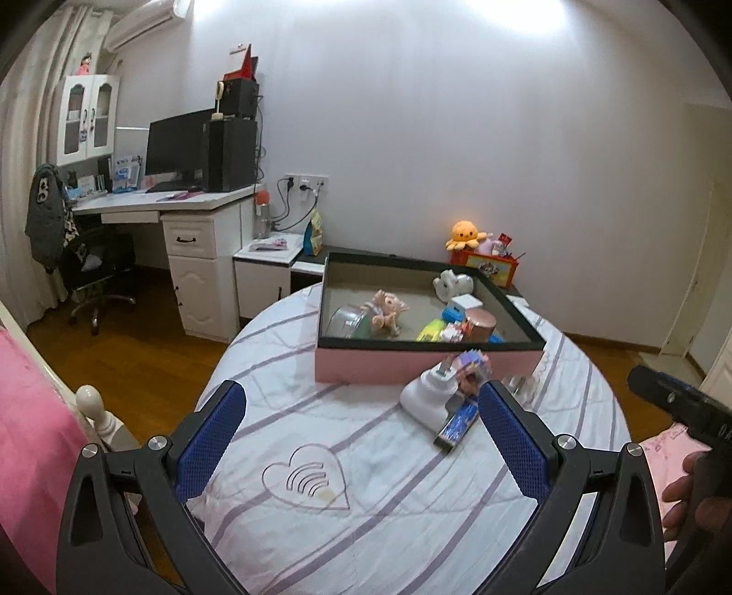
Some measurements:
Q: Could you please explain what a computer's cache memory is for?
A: It keeps frequently used data close at hand so the processor can reach it faster.
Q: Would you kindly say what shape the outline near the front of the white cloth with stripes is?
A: It is shaped like a heart.
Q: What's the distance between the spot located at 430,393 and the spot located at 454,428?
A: 4.4 cm
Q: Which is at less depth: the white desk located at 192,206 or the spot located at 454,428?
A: The spot located at 454,428
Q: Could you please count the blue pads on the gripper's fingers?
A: There are two blue pads.
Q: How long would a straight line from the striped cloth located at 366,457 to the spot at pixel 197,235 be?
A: 115.9 cm
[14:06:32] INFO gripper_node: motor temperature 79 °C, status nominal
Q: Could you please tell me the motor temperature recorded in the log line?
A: 79 °C
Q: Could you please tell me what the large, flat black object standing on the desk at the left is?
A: A computer monitor
